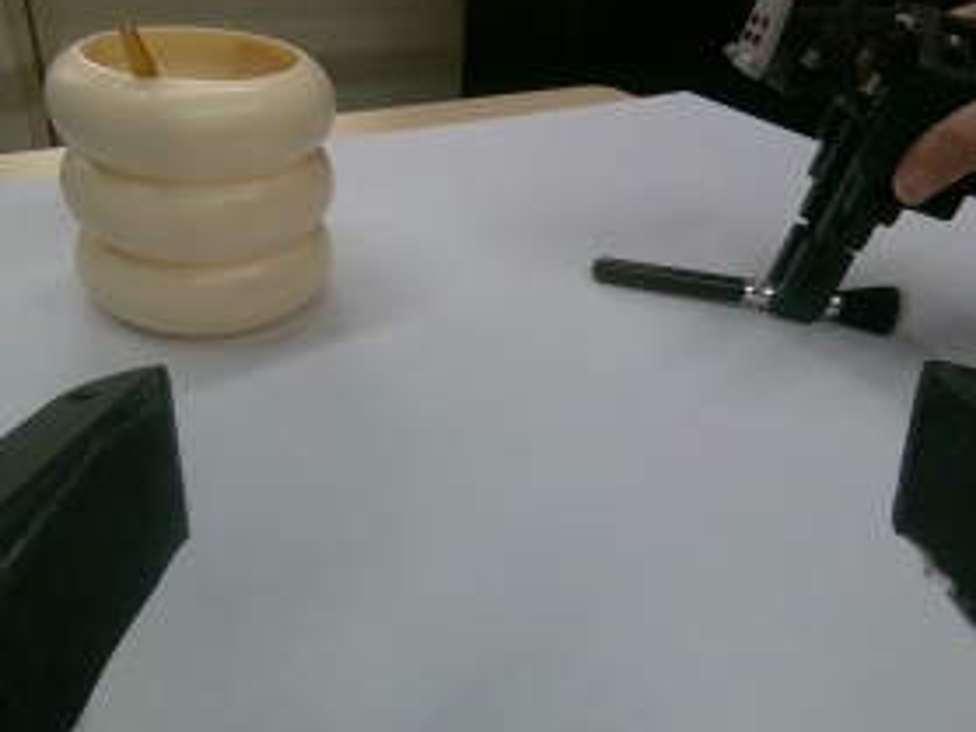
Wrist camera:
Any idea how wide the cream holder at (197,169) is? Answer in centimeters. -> 9.6 cm.
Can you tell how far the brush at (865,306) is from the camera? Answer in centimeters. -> 35.3 cm.
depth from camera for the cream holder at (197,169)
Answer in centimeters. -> 25.6 cm.
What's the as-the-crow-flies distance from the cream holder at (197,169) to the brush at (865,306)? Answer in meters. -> 0.298 m.
